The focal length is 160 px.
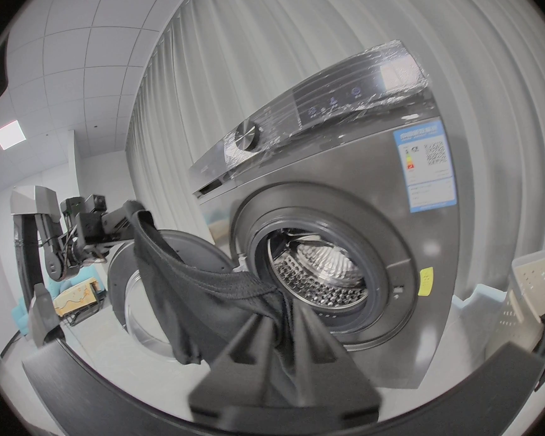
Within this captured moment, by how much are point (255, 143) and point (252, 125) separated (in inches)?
1.38

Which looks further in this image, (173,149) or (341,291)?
(173,149)

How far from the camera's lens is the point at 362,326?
0.951ft

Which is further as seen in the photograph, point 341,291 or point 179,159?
point 179,159

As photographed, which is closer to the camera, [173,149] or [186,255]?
[186,255]

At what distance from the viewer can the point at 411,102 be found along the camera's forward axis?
13.2 cm

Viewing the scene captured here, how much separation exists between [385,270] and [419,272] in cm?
5.8

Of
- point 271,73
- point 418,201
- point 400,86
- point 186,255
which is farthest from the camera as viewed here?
point 271,73

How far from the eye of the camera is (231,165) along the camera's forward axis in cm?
33.7

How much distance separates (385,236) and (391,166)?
10.6 cm

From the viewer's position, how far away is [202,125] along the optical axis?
37.81 inches

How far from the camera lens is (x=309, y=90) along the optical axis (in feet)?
0.671

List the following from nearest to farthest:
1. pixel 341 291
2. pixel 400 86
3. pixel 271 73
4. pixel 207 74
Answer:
pixel 400 86 → pixel 341 291 → pixel 271 73 → pixel 207 74

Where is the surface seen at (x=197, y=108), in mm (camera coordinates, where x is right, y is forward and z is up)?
(-528, 943, 752)

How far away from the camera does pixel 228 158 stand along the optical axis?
1.116 feet

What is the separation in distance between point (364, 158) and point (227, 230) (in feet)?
1.236

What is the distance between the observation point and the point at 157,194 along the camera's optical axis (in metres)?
1.933

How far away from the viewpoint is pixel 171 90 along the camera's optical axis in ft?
3.596

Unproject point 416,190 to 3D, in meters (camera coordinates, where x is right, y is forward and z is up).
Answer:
(0.188, 0.167, 0.036)

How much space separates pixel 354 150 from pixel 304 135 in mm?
77

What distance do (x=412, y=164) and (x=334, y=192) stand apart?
0.120 metres

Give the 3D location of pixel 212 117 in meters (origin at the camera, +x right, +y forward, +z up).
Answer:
(-0.377, 0.883, 0.622)

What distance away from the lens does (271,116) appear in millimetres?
256
